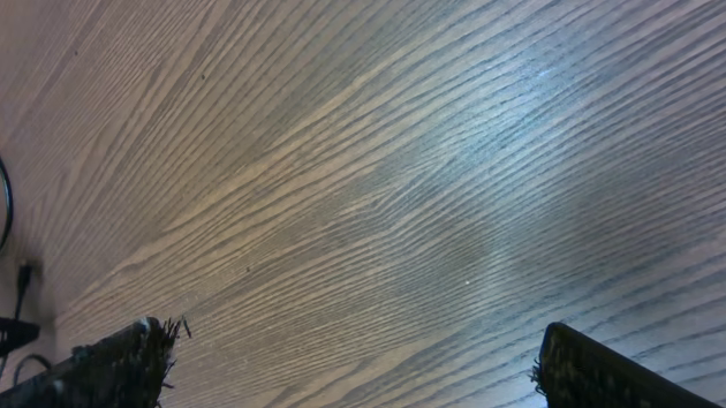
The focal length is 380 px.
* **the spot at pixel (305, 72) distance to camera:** 253mm.
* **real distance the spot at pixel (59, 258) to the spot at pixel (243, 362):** 274mm.
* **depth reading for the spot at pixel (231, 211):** 294mm.
